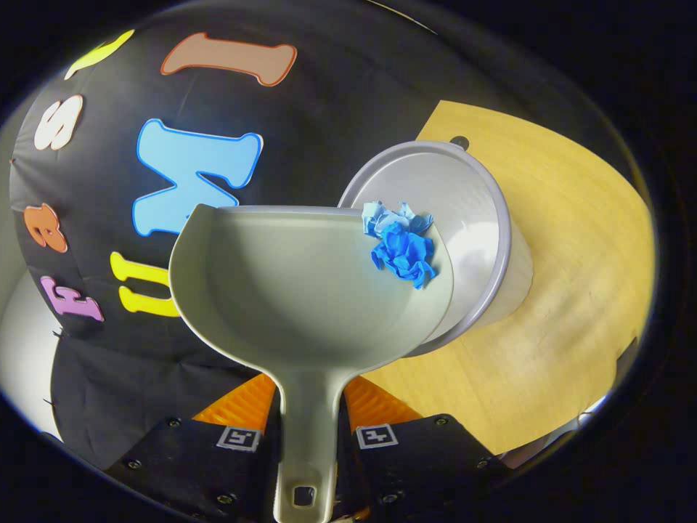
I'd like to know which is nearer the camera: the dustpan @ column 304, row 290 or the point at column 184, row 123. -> Checking the dustpan @ column 304, row 290 against the point at column 184, row 123, the one with less depth is the dustpan @ column 304, row 290.
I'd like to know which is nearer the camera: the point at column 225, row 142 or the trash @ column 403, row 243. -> Checking the point at column 225, row 142 against the trash @ column 403, row 243, the one with less depth is the trash @ column 403, row 243.
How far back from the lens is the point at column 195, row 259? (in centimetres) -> In this image, the depth of the point at column 195, row 259 is roughly 14.4 centimetres.
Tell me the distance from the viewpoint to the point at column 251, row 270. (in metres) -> The point at column 251, row 270 appears at a camera distance of 0.160 metres.
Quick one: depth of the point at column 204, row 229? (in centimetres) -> Along the camera's viewing axis, the point at column 204, row 229 is 15.8 centimetres out.
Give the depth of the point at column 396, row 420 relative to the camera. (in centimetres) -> Measured from the camera, the point at column 396, row 420 is 7.8 centimetres away.
